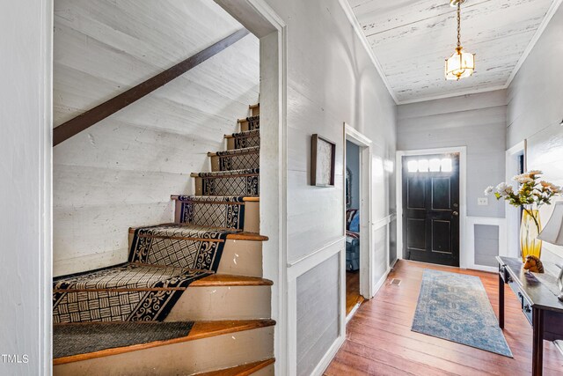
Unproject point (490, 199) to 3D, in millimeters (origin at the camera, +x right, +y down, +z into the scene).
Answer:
(3340, 183, 4203)

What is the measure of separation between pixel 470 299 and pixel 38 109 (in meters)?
4.02

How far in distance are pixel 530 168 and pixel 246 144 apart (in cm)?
303

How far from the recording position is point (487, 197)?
4.24 m

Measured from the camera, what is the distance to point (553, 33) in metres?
2.30

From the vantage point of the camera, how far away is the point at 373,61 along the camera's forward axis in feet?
10.8

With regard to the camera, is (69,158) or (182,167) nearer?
(69,158)

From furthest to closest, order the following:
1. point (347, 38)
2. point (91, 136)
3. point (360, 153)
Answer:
1. point (360, 153)
2. point (347, 38)
3. point (91, 136)

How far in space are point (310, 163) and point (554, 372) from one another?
2.32m

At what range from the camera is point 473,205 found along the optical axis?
4.34 metres

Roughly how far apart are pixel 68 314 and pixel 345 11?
115 inches

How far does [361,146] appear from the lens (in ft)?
10.5

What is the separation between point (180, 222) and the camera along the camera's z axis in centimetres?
207

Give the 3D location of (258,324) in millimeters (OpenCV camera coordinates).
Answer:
(-123, 719, 1386)

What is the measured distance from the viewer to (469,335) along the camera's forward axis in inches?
93.2

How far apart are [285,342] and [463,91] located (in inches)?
189

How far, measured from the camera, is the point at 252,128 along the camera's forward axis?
8.70 ft

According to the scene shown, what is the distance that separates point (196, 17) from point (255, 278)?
2242 mm

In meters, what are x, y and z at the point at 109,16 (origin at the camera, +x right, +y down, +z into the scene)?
(-1.09, -1.09, 1.67)

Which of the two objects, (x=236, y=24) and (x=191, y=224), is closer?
(x=191, y=224)

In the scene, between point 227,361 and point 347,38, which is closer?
point 227,361

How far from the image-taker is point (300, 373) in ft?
5.31

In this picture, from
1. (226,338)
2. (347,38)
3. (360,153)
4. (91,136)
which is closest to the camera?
(226,338)
